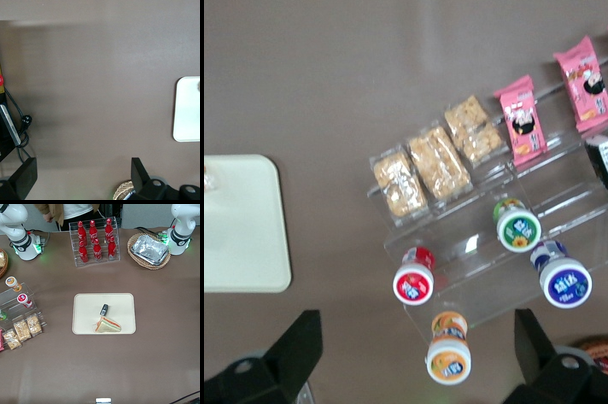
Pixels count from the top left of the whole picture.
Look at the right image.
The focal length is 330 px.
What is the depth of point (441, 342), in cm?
40.5
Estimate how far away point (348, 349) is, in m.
0.665
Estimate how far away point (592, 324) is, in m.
0.628
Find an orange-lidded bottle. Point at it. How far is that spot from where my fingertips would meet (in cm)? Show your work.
Where the fingertips would meet: pixel (421, 312), depth ≈ 15.5 cm
Orange-lidded bottle: pixel (450, 354), depth ≈ 39.5 cm
Ahead = object depth - fingertip depth = 39.5 - 15.5 = 24.0 cm
Right of the fingertips ≈ 2.0 cm
Down from the fingertips ≈ 13.4 cm
Straight-line distance = √(ahead² + right² + down²) = √(24.0² + 2.0² + 13.4²) = 27.6 cm
